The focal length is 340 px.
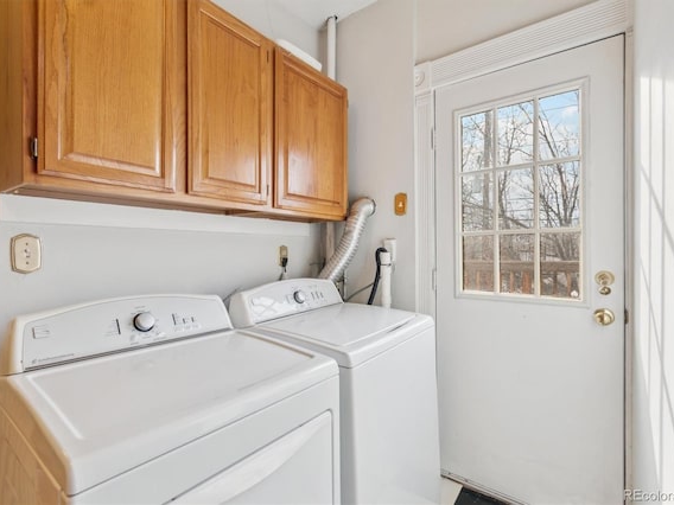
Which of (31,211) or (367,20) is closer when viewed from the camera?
(31,211)

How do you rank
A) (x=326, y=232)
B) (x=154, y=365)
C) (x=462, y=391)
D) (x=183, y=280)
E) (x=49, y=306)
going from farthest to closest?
1. (x=326, y=232)
2. (x=462, y=391)
3. (x=183, y=280)
4. (x=49, y=306)
5. (x=154, y=365)

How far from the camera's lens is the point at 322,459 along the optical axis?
926mm

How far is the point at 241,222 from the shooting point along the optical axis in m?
1.76

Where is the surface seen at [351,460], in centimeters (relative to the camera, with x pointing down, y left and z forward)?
(62, -4, 102)

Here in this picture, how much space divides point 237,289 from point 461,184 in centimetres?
129

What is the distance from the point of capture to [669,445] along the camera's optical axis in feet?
2.69

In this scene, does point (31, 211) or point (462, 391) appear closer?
point (31, 211)

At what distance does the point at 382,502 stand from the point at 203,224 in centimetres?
132

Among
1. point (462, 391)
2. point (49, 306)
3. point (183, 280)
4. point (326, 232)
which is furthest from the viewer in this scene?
point (326, 232)

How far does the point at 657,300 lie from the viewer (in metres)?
1.00

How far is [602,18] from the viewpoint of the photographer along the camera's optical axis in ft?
4.84

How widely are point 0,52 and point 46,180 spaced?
52 cm

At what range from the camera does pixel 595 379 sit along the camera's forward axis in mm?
1527

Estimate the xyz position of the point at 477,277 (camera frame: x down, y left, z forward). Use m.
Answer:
(0.13, -0.72, 1.81)

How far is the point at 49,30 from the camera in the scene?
0.89 metres

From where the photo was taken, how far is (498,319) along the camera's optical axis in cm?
175

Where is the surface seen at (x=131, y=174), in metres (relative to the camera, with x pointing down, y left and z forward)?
(-0.25, 0.66, 1.06)

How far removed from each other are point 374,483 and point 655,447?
2.61 ft

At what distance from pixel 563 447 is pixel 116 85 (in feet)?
7.43

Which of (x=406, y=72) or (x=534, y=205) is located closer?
(x=534, y=205)

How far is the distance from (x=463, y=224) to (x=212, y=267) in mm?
1302

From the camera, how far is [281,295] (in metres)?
1.64
